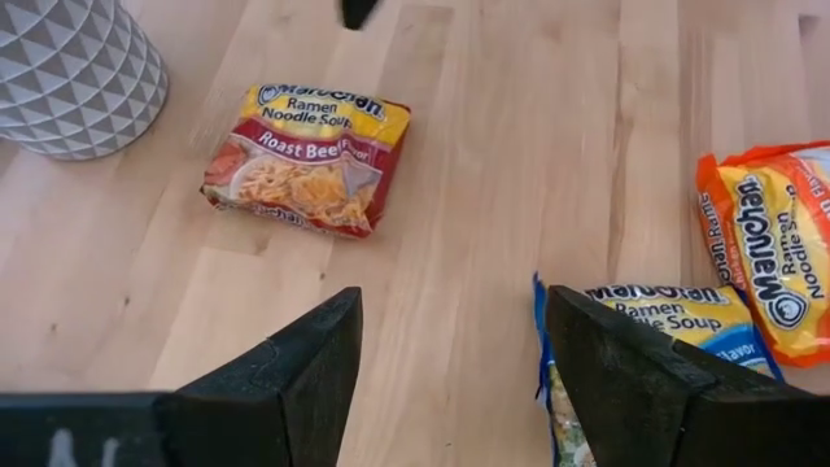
[request] Shove the dark red Roast Beef packet at 308,158 toward the blue-and-yellow packet at 711,318: does it go right or left in this picture?
A: right
B: left
[reply] A
[request] If a printer prints this photo starting from its bottom edge, which of the blue-and-yellow packet at 711,318 or the dark red Roast Beef packet at 308,158 gets printed first?
A: the dark red Roast Beef packet
B: the blue-and-yellow packet
[reply] B
[request] From the camera's view, which side of the blue-and-yellow packet at 711,318 should you push, right or left, to slide it away from the dark red Roast Beef packet at 308,158?
A: left
B: right
[reply] A
